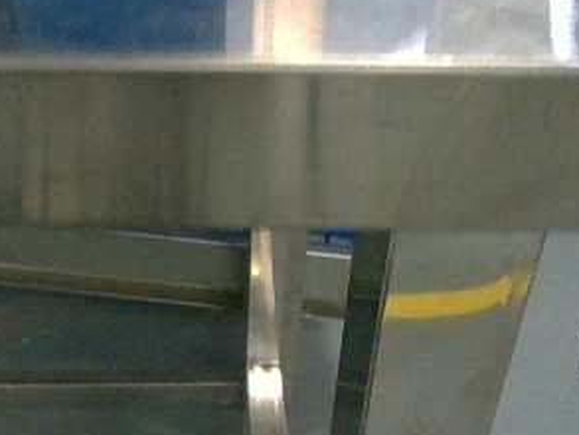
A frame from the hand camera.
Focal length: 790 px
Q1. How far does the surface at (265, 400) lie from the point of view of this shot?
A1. Approx. 875 millimetres

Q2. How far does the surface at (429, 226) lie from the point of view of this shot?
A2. Approx. 187 millimetres

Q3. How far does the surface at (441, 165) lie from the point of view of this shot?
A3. Approx. 178 millimetres

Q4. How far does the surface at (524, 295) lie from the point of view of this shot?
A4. Approx. 209 millimetres

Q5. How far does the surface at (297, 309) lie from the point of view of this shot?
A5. Approx. 916 millimetres

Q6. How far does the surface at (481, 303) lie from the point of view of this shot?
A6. Approx. 208 millimetres

